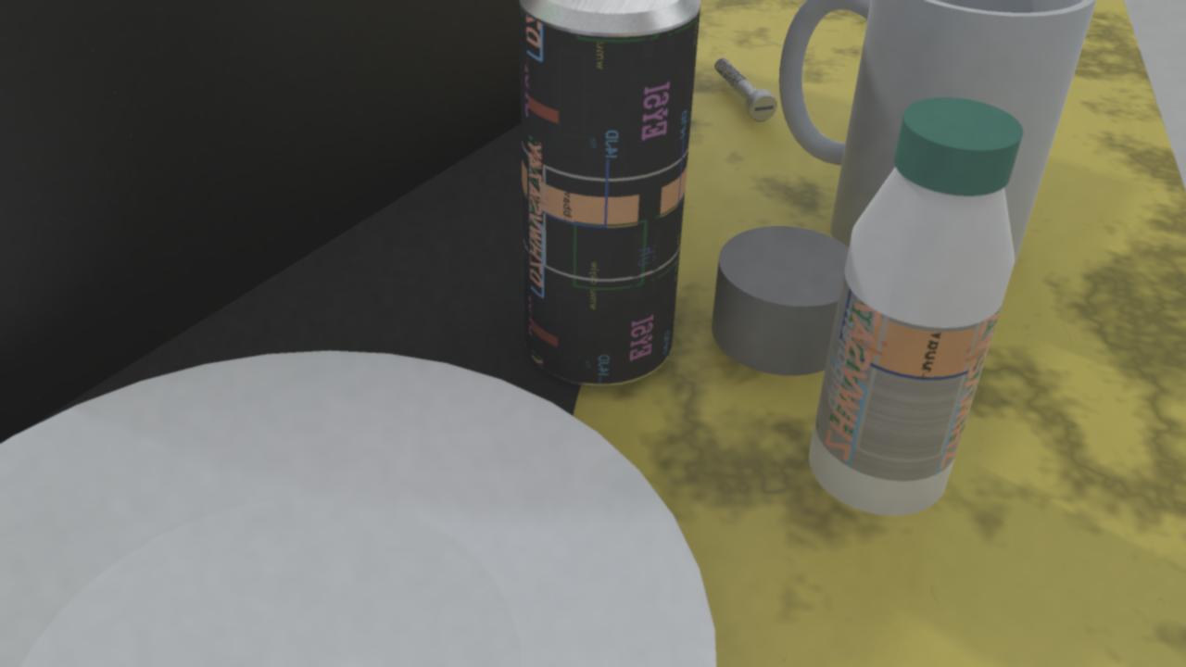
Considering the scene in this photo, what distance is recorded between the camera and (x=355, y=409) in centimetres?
34.8

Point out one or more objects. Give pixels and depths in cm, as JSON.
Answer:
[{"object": "can", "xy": [604, 181], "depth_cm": 32.8}, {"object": "cylinder", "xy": [778, 298], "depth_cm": 37.7}]

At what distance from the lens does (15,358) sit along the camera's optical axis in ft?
1.14

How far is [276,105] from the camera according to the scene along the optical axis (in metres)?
0.40

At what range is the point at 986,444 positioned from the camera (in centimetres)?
36.6

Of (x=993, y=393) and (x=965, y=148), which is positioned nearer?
(x=965, y=148)

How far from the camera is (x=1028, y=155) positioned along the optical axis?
406 mm

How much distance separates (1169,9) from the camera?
2406 millimetres

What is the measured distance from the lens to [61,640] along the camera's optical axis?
0.29 metres

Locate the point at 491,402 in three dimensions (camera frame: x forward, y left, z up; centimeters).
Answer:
(34.5, 3.2, -2.2)

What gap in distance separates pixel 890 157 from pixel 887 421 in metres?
0.14

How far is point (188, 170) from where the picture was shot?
14.87 inches

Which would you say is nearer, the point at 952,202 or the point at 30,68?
the point at 952,202

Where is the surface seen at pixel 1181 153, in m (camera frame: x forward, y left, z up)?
(1.871, -1.002, 0.307)

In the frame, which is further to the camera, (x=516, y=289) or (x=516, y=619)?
(x=516, y=289)

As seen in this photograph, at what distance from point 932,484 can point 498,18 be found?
28.7cm

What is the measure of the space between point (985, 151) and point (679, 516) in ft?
0.46

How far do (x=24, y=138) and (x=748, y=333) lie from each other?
0.24 meters
